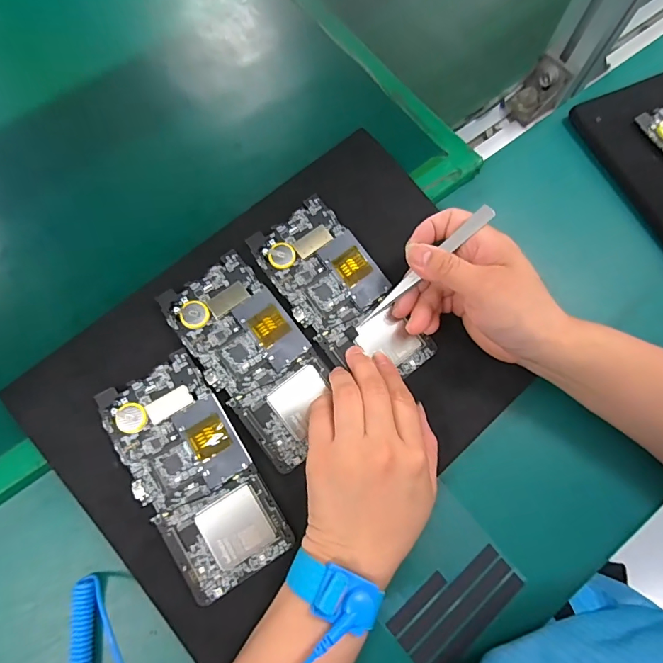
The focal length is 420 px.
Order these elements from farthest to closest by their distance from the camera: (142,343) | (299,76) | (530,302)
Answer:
(299,76)
(142,343)
(530,302)

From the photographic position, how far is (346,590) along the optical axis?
0.749ft

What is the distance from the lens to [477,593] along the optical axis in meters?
0.291

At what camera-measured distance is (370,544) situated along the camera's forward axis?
242 millimetres

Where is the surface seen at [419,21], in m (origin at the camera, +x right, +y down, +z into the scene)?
(0.097, -0.342, 0.461)

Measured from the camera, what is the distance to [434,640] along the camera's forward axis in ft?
0.922

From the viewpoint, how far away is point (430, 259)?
0.283 meters

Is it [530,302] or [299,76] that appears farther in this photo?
[299,76]

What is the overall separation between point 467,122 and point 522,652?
419mm

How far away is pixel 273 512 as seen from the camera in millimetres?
285

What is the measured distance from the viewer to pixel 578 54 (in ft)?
1.173

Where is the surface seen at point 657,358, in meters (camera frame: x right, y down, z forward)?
(0.216, 0.018, 0.276)

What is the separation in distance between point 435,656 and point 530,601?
75 mm

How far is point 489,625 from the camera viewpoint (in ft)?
0.937

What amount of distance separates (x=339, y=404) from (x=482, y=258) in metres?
0.135

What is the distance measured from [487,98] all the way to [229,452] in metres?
0.400

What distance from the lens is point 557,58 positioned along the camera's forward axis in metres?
0.369

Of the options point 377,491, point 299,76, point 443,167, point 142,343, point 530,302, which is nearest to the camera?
point 377,491

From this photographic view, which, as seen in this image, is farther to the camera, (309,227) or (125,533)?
(309,227)

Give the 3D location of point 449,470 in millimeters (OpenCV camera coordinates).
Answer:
(88, 104, 311)

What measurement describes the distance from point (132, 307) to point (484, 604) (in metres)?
0.323

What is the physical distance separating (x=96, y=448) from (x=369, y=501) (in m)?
0.186
